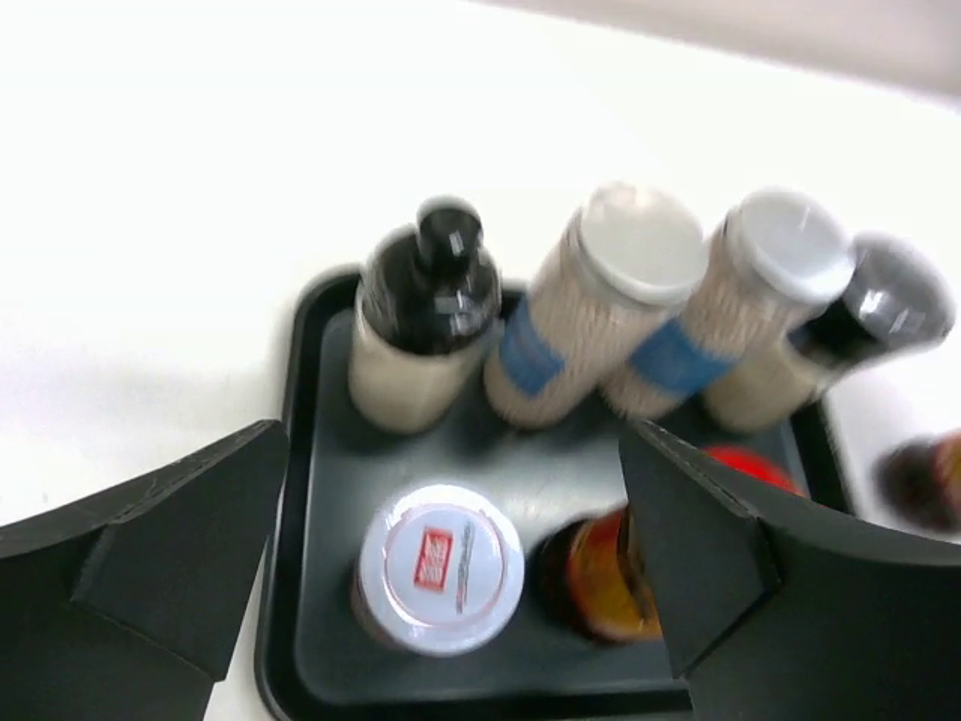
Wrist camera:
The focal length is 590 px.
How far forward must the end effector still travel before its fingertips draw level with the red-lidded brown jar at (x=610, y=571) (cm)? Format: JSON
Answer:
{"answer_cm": 0.6}
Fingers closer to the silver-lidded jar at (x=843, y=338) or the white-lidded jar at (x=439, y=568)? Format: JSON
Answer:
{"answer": "white-lidded jar"}
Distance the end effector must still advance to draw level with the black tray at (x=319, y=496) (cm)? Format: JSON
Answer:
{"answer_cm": 6.1}
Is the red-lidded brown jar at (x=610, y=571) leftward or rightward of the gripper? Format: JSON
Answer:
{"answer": "right"}
